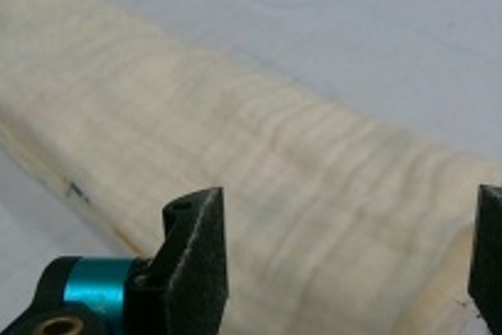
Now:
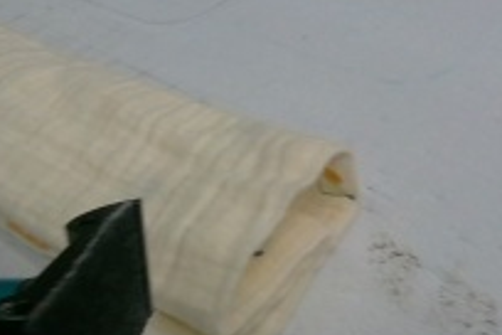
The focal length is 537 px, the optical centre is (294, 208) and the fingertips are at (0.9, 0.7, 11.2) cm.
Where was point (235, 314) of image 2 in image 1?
out of view
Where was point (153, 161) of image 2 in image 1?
[276, 173]
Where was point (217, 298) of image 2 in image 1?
out of view
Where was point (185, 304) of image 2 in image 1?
out of view
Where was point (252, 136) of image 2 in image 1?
[395, 150]
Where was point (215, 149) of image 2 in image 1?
[350, 163]
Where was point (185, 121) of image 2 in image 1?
[315, 126]
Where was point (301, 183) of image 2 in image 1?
[462, 220]
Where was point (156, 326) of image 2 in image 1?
out of view
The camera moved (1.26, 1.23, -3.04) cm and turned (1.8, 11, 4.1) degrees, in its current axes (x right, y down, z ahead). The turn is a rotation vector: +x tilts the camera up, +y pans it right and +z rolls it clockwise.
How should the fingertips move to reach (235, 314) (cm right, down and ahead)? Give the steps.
In image 1: out of view, so can't triangulate
Depth by eye ≈ 15.3 cm
Right of the camera = (x − centre x) × depth ÷ focal length = (235 − 294) × 15.3 ÷ 537 = -1.7 cm
Down from the camera = (y − centre y) × depth ÷ focal length = (314 − 208) × 15.3 ÷ 537 = 3.0 cm
Offset = (right, down, depth) − fingertips = (-1.7, 3.0, 15.3) − (0.9, 0.7, 11.2) = (-2.6, 2.3, 4.1) cm
Would the fingertips close on that exact spot? no
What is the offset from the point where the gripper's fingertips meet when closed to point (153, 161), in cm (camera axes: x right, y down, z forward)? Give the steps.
In image 1: (276, 173)
Lens distortion: small
With the camera's turn undone = (276, 173) rotated by (-1.8, -11, -4.1) degrees = (169, 194)
Disparity in y = 194 − 161 = 33 px
Pixels from centre = 194 − 208 = -14 px
Depth = (focal length × move down − pixels from centre × move ahead) ÷ disparity = (537 × 1.23 − (-14) × (-3.04)) ÷ 33 = (660.51 − 42.56) ÷ 33 = 617.95 ÷ 33 = 18.7 cm
Right of the camera = (x − centre x) × depth ÷ focal length = (153 − 294) × 18.7 ÷ 537 = -4.9 cm
Down from the camera = (y − centre y) × depth ÷ focal length = (161 − 208) × 18.7 ÷ 537 = -1.6 cm
Offset = (right, down, depth) − fingertips = (-4.9, -1.6, 18.7) − (0.9, 0.7, 11.2) = (-5.8, -2.3, 7.5) cm
Would the fingertips close on that exact spot? no
